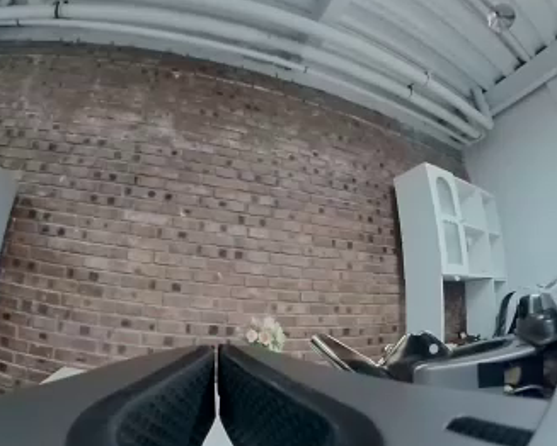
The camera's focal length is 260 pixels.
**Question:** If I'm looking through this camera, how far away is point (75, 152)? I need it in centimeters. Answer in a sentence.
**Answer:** Point (75, 152) has a depth from the camera of 101.3 centimeters.

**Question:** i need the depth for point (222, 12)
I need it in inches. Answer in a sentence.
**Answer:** The distance from the camera to point (222, 12) is 51.0 inches.

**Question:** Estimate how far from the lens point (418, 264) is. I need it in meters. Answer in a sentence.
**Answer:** Looking through the camera, point (418, 264) is about 1.571 meters away.

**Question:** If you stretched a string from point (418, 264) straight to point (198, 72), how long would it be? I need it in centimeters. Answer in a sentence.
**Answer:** Point (418, 264) and point (198, 72) are 184.6 centimeters apart.

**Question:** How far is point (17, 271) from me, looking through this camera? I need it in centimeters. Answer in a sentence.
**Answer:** The camera is separated from point (17, 271) by 76.4 centimeters.

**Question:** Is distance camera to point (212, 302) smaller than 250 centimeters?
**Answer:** yep

